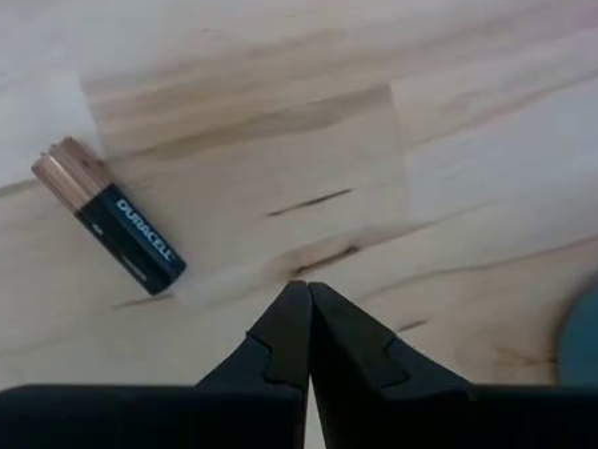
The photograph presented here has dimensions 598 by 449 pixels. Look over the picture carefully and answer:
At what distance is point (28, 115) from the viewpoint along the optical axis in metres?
0.109

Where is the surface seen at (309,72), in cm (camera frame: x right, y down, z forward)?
(0.3, -4.4, 12.8)

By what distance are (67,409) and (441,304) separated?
5.75 inches

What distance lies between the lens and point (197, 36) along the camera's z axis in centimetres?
11.7

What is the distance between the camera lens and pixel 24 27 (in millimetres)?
104

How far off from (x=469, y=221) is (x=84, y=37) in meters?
0.133

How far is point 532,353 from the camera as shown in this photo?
0.179m

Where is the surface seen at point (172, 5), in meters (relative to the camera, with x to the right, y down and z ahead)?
(-0.034, -0.058, 0.113)

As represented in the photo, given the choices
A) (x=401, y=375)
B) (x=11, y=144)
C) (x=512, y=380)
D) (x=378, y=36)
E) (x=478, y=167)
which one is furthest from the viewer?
(x=512, y=380)

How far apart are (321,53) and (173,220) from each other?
65mm

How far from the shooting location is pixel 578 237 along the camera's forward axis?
0.171m

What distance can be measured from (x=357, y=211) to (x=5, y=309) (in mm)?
110

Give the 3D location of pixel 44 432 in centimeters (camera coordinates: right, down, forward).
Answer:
(-2.1, 1.7, 3.4)

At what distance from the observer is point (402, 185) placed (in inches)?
5.71

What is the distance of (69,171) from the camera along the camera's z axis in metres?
0.107

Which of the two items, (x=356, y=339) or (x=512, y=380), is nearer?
(x=356, y=339)

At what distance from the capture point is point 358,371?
6.4 centimetres

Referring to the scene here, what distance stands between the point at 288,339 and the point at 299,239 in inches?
2.65

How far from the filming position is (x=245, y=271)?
13.6 centimetres

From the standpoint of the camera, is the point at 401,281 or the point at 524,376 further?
the point at 524,376

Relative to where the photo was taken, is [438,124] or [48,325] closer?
[48,325]

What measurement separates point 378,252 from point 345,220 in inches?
0.68

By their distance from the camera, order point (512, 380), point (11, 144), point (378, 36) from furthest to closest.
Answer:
point (512, 380)
point (378, 36)
point (11, 144)
